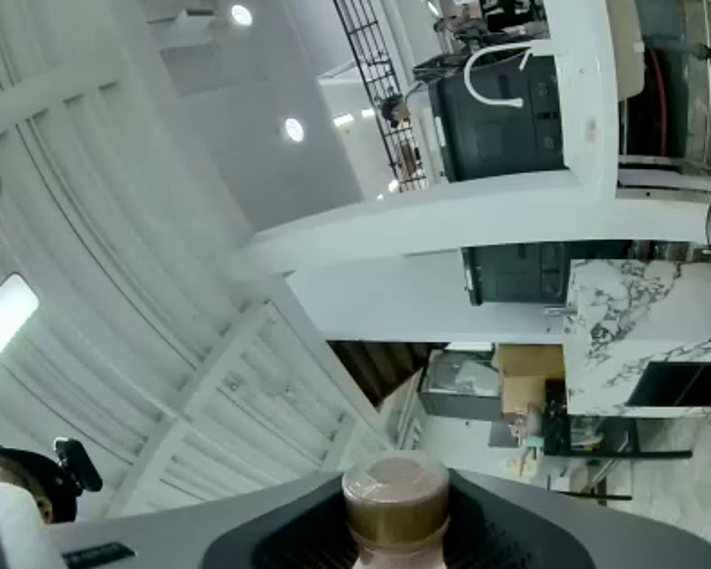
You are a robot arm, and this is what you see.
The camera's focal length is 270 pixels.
distance from camera to the brown cap at (x=395, y=503) ... 0.07 m.
viewer distance to the surface at (x=350, y=319) ... 2.43 m.
nearer of the surface at (x=305, y=168) and the surface at (x=260, y=157) ... The surface at (x=260, y=157).
